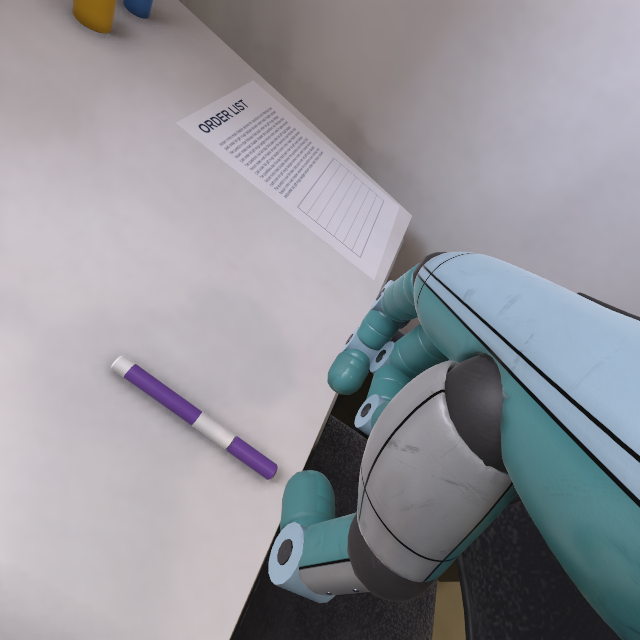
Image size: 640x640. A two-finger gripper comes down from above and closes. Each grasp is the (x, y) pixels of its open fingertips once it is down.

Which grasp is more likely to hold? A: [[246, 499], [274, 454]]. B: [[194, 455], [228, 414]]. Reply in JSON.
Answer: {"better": "B", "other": "off_balance"}

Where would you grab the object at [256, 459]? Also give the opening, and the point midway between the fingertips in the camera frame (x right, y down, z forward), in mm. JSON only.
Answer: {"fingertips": [[181, 441], [209, 403]], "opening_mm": 35, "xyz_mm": [-91, 74, 282]}

